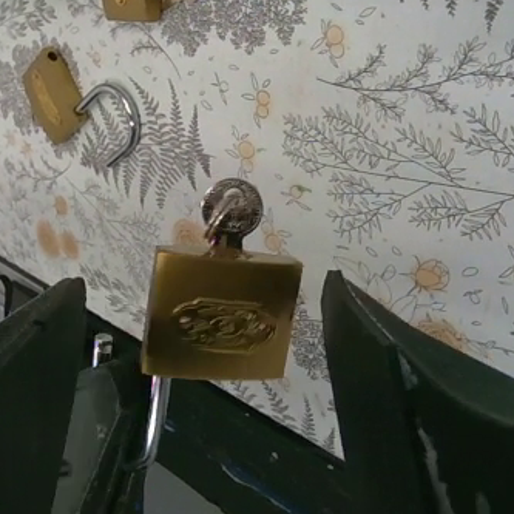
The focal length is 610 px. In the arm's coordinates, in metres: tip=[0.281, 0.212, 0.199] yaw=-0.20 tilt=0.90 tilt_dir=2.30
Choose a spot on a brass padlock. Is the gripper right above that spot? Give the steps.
Brass padlock: pixel (221, 298)
Where the gripper would land: (204, 289)
Error right in the picture: about 0.007 m
Error up in the picture: about 0.000 m
Picture right, in the arm's axes = (cos(yaw), sin(yaw)) = (cos(-0.20), sin(-0.20)) = (0.980, -0.199)
Picture up, in the arm's axes = (-sin(yaw), cos(yaw)) = (0.199, 0.980)
Move = error right * picture right + error up * picture up = 0.007 * (0.980, -0.199) + 0.000 * (0.199, 0.980) = (0.007, -0.001) m
New position = tip + move = (0.281, 0.212) + (0.007, -0.001) = (0.288, 0.211) m
Length of the move = sqrt(0.007^2 + (-0.001)^2) = 0.007 m
Lined up (within 0.02 m)? 0.007 < 0.02, so yes
